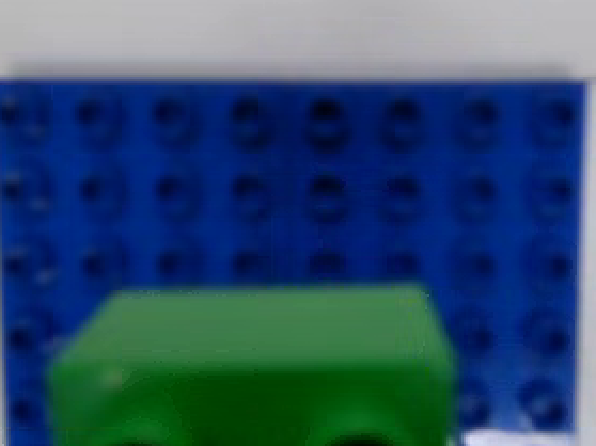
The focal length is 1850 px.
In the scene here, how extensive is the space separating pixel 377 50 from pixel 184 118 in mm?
40

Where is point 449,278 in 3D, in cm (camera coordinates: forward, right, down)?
(35.7, 2.9, 1.1)

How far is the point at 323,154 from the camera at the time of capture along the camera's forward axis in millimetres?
355

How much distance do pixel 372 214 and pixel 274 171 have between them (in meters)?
0.021

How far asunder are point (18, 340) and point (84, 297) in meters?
0.016

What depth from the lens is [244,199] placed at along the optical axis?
14.06 inches

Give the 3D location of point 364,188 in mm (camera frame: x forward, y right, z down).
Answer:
(355, 13, -7)

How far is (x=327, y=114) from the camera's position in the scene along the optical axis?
35.5 centimetres

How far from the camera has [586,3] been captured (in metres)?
0.357

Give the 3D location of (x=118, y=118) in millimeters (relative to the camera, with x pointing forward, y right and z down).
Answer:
(356, -34, -20)

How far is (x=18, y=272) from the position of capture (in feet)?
1.190

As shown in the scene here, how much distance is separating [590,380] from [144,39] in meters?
0.111

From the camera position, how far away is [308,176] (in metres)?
0.356

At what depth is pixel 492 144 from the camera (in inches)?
13.96

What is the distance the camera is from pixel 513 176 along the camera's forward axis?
1.167 feet

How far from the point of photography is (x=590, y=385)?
368 millimetres
